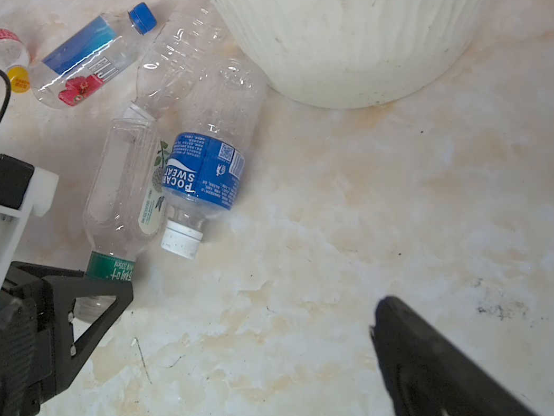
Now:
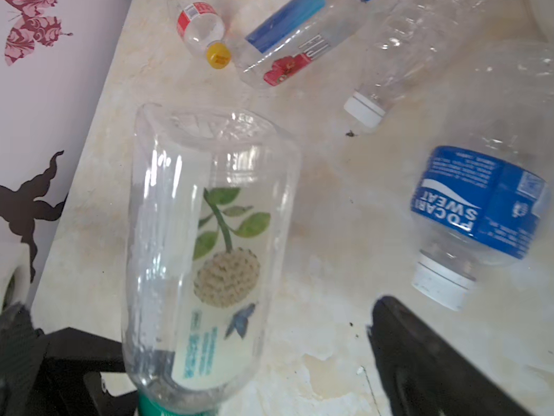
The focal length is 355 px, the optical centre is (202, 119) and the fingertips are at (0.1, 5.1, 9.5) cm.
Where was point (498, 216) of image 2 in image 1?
[207, 176]
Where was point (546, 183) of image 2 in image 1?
[237, 151]
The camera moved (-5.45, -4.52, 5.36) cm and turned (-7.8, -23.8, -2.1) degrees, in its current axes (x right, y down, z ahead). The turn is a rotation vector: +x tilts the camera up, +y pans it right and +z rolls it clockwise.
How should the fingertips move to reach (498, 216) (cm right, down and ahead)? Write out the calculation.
In image 1: (207, 176)
Lens distortion: small
Corrected for the turn = (207, 176) rotated by (7.8, 23.8, 2.1) degrees = (362, 133)
Shift in x = 362 − 498 = -136 px
Pixels from centre = 362 − 202 = 160 px
Depth = (focal length × move right − pixels from centre × move ahead) ÷ shift = (355 × (-5.45) − 160 × 5.36) ÷ (-136) = (-1934.75 − 857.6) ÷ (-136) = -2792.35 ÷ (-136) = 20.5 cm
Right of the camera ≈ 17.1 cm
Down from the camera ≈ 5.2 cm
Offset = (right, down, depth) − fingertips = (17.1, 5.2, 20.5) − (0.1, 5.1, 9.5) = (17.0, 0.1, 11.0) cm
Is that point where the fingertips would close? no
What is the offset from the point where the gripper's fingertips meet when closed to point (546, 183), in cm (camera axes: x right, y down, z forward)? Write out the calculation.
In image 1: (237, 151)
Lens distortion: small
Corrected for the turn = (237, 151) rotated by (7.8, 23.8, 2.1) degrees = (402, 107)
Shift in x = 402 − 546 = -144 px
Pixels from centre = 402 − 202 = 200 px
Depth = (focal length × move right − pixels from centre × move ahead) ÷ shift = (355 × (-5.45) − 200 × 5.36) ÷ (-144) = (-1934.75 − 1072) ÷ (-144) = -3006.75 ÷ (-144) = 20.9 cm
Right of the camera ≈ 20.3 cm
Down from the camera ≈ 3.5 cm
Offset = (right, down, depth) − fingertips = (20.3, 3.5, 20.9) − (0.1, 5.1, 9.5) = (20.2, -1.6, 11.4) cm
Is that point where the fingertips would close? no
